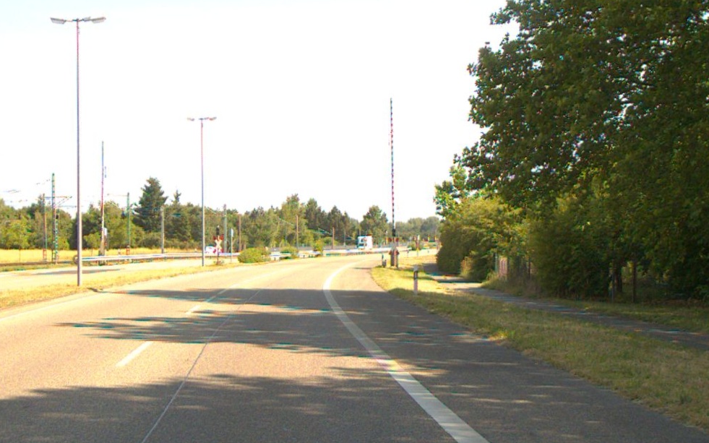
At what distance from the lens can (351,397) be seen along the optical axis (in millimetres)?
12014

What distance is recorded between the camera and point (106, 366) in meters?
14.8

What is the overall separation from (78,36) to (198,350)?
30172 millimetres

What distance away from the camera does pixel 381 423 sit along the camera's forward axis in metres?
10.3

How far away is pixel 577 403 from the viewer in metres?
11.9

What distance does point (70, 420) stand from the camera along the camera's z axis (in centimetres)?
1006

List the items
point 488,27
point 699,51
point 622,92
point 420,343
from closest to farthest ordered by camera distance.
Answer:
point 420,343 → point 699,51 → point 622,92 → point 488,27

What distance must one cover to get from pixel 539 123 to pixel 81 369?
2124 centimetres

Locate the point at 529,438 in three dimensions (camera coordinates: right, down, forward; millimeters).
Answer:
(1434, 1700, 9662)

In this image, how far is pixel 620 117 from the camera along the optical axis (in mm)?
32250

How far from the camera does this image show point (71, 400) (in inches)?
451

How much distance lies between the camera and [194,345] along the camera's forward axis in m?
18.3

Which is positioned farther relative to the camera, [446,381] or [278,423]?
[446,381]

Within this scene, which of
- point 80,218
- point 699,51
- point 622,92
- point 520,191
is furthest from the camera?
point 80,218

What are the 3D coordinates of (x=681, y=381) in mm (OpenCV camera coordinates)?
(3869, 1808, 14071)

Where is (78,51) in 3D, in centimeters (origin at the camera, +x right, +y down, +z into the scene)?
(-1077, -630, 4503)

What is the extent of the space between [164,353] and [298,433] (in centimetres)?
748

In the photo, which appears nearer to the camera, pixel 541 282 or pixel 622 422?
pixel 622 422

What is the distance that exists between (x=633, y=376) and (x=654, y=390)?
182 cm

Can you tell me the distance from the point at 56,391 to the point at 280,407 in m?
2.69

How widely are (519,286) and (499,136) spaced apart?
61.9ft

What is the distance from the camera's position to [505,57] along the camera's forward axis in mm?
34703
